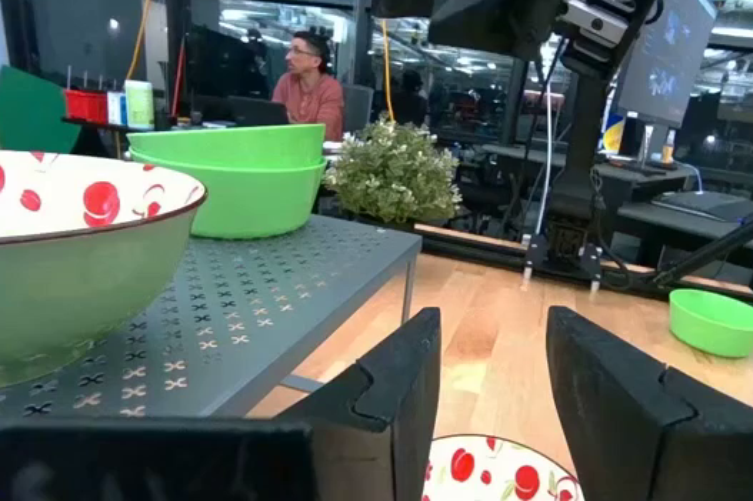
What about the speckled bowl near (89, 216), within 97 mm of the jaw tips? (Y/N)
Answer: N.
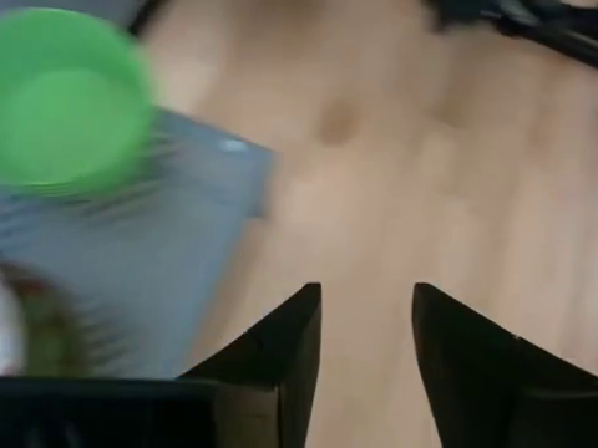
What about the bright green bowl near (45, 111), within 560 mm of the jaw tips? (Y/N)
Answer: Y.
